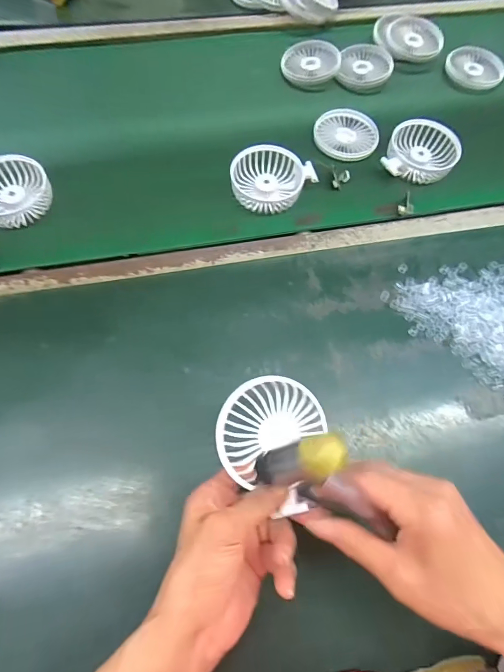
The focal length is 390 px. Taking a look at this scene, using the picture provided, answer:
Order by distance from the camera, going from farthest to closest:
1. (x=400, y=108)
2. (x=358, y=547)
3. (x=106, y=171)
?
(x=106, y=171) → (x=400, y=108) → (x=358, y=547)

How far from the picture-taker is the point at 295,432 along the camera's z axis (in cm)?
32.6

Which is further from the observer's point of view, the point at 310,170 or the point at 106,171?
the point at 106,171

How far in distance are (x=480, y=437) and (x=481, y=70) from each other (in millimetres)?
564

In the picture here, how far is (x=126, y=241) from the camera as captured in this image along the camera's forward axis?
970 mm

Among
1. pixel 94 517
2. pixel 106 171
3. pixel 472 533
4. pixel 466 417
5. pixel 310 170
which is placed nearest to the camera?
pixel 472 533

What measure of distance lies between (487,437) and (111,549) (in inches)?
14.49

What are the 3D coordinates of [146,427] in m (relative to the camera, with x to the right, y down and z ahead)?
(-0.103, 0.089, 0.375)

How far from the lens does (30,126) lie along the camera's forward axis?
2.437 ft

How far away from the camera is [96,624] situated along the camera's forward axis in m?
0.31

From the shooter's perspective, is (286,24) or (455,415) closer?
(455,415)

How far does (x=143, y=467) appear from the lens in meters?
0.36

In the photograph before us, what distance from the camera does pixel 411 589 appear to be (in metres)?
0.22

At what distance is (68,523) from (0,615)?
76mm

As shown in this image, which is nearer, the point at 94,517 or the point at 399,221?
the point at 94,517

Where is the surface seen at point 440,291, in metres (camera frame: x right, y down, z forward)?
(0.211, -0.049, 0.431)

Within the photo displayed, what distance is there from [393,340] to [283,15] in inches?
21.95

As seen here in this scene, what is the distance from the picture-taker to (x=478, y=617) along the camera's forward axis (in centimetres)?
21.2

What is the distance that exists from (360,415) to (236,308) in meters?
0.17

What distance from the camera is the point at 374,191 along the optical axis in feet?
1.64

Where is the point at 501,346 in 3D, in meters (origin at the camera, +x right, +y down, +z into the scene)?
(0.263, 0.011, 0.407)

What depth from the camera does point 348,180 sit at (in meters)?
0.50

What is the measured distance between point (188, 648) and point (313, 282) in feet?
1.11
